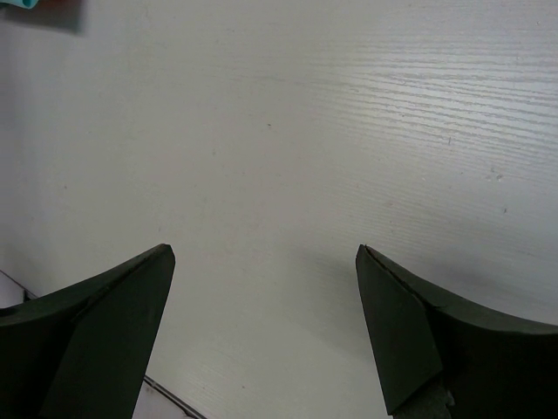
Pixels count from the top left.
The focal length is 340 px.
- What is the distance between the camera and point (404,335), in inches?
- 3.8 inches
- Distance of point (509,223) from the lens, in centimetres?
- 22.9 centimetres
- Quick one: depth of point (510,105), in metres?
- 0.221 metres
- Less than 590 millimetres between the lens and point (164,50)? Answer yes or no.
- yes
